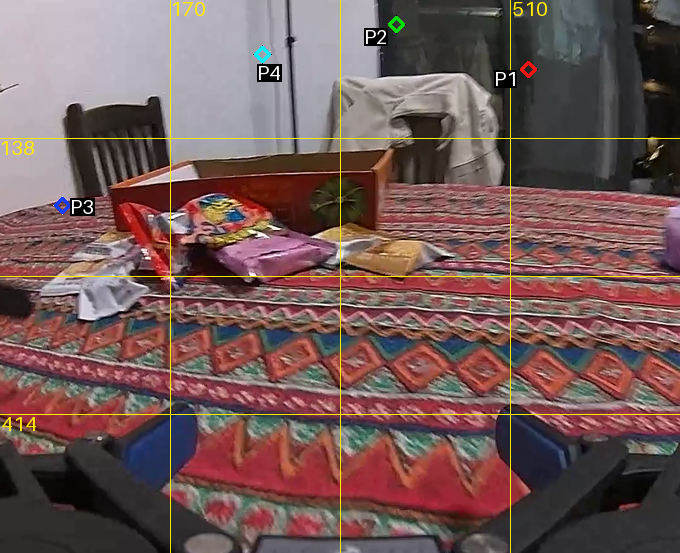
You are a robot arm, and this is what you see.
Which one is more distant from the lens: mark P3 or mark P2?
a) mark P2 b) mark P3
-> a
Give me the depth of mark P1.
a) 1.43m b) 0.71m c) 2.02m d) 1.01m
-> c
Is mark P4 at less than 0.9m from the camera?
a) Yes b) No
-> b
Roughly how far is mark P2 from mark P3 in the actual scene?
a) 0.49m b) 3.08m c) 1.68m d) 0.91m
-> c
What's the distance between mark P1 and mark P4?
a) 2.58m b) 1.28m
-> b
